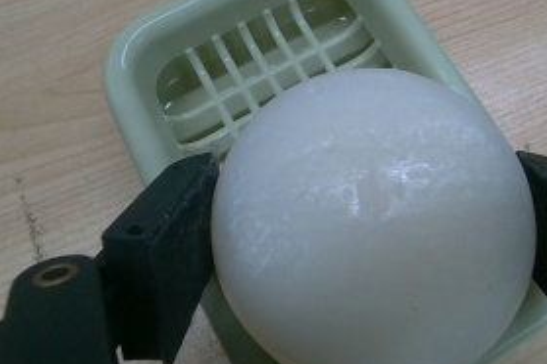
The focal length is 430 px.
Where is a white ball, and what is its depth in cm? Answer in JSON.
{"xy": [375, 227], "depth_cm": 7.0}
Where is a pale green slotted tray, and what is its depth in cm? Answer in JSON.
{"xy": [308, 14], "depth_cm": 13.6}
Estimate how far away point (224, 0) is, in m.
0.121
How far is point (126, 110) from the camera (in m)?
0.110
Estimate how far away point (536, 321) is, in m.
0.090
